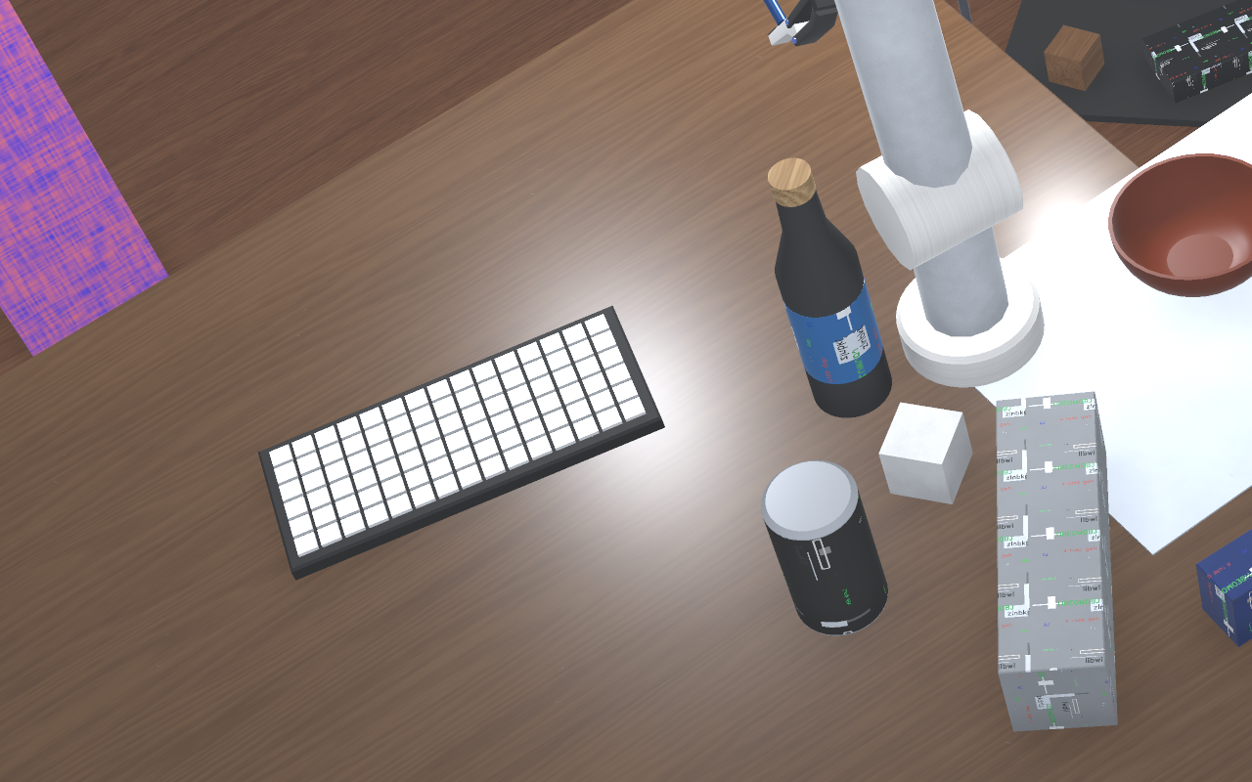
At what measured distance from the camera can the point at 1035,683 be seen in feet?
5.442

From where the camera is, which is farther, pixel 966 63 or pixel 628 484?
pixel 966 63

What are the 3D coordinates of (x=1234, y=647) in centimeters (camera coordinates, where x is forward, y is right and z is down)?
(170.6, 40.2, 16.9)

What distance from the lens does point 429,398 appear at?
2014mm

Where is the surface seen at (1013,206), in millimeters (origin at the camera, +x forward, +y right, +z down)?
(1797, 269, -128)

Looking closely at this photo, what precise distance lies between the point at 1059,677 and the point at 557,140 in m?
0.743

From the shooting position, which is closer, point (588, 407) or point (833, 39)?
point (588, 407)

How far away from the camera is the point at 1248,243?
1.909 m

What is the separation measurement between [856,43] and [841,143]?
39.7cm

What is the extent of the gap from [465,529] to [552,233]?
0.298 metres

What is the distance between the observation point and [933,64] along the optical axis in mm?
1711

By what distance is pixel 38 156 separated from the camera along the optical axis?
3107 millimetres

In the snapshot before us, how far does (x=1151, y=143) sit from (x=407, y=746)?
158.0cm

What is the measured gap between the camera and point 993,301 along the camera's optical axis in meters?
1.869

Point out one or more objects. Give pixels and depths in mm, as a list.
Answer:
- keyboard (457, 442): 1973 mm
- bottle (827, 299): 1813 mm

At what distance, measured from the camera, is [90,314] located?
3.288 meters

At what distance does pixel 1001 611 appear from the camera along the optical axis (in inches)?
66.24

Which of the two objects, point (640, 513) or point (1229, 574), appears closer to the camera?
point (1229, 574)
